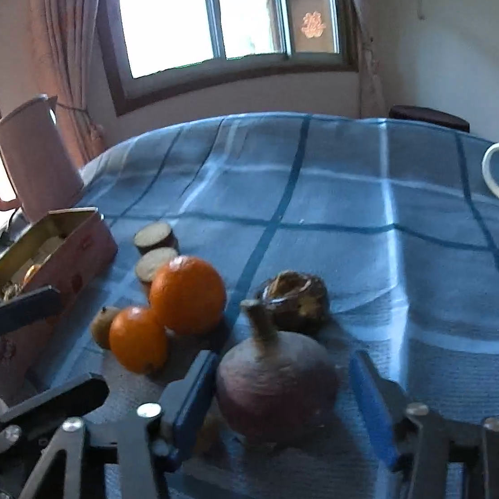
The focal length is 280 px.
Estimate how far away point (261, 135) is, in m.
0.333
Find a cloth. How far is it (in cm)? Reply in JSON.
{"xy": [484, 319], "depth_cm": 14.7}
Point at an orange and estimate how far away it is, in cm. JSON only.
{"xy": [186, 297], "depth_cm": 14.1}
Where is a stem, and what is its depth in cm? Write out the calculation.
Pixel: (264, 330)
Edges: (247, 299), (270, 345)
Size in the image = √((270 − 247)² + (345 − 299)²) = 51 px
Real size ≈ 1.9 cm
Distance = focal length × real size ÷ size in the image = 280 × 1.9 ÷ 51 = 10.4 cm
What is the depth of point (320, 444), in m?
0.112
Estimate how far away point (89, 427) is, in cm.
6.3
